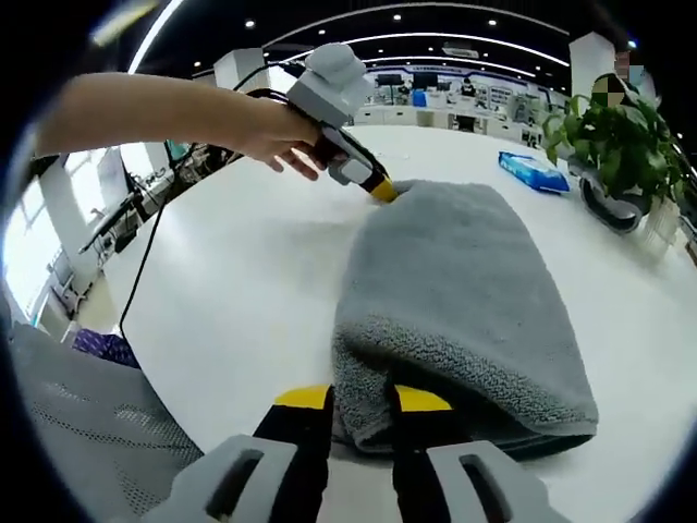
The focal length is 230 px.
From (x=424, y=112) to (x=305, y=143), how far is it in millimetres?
2839

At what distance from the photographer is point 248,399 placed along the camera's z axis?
0.429 feet

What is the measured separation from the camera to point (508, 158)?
39.0 cm

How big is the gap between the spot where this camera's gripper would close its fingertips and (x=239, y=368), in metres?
0.10

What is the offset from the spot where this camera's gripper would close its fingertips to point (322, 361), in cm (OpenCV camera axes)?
(-3.6, 0.2, 2.3)

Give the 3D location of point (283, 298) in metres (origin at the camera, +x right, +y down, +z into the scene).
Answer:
(-0.067, 0.018, 0.197)

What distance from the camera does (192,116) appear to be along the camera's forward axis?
0.11 meters

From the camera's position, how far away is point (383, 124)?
2165 mm

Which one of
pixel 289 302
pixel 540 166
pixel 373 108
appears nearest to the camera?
pixel 289 302

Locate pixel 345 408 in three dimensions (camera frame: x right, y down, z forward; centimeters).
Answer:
(-0.6, 6.5, 10.2)

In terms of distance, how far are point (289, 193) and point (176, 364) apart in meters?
0.32

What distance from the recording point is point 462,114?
2.01 meters

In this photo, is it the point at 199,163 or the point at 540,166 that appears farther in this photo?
the point at 199,163

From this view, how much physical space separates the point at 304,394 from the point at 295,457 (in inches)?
1.52

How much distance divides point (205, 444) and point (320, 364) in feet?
0.36

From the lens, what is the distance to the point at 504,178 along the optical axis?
0.37 meters

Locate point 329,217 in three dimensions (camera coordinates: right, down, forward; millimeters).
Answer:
(-38, -80, 291)

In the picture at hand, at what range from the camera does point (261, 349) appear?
160 millimetres

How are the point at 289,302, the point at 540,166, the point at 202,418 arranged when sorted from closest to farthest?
the point at 202,418
the point at 289,302
the point at 540,166

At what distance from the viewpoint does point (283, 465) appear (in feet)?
0.15

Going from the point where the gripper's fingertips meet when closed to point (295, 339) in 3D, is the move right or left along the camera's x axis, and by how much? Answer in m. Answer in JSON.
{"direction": "left", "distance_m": 0.059}

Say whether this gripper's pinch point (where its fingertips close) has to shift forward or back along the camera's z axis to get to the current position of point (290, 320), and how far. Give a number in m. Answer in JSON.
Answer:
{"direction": "forward", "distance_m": 0.051}

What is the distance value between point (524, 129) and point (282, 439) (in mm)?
2927

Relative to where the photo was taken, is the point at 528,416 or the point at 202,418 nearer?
the point at 528,416

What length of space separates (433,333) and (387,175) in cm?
22.5

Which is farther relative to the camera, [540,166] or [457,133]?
[457,133]

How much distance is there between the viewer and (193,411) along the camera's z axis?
0.395 feet
